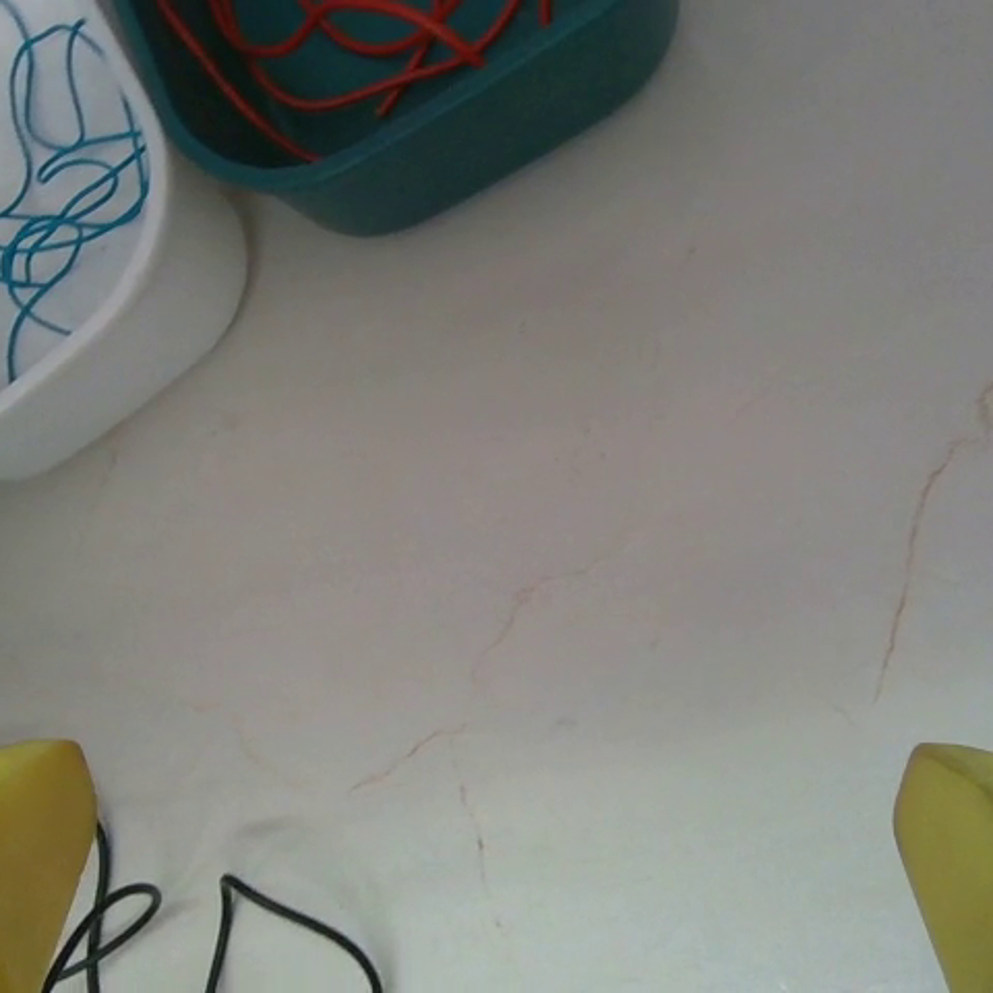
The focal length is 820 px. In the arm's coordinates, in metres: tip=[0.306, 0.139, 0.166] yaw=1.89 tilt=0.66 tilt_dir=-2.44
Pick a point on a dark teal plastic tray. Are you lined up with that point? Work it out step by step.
Dark teal plastic tray: pixel (472, 125)
Going straight down, the gripper lands at: (637, 683)
Offset right in the picture ≈ -0.034 m
Offset up in the picture ≈ 0.149 m
Picture right, in the arm's axes = (cos(yaw), sin(yaw)) = (cos(1.89), sin(1.89)) = (-0.314, 0.949)
Picture up, in the arm's axes = (-sin(yaw), cos(yaw)) = (-0.949, -0.314)
Move = offset right · picture right + offset up · picture up = -0.034 · (-0.314, 0.949) + 0.149 · (-0.949, -0.314) = (-0.131, -0.079) m
New position = tip + move = (0.306, 0.139) + (-0.131, -0.079) = (0.175, 0.060) m
Length of the move = √((-0.131)² + (-0.079)²) = 0.153 m
Lined up (within 0.02 m)? 0.153 ≥ 0.02, so no
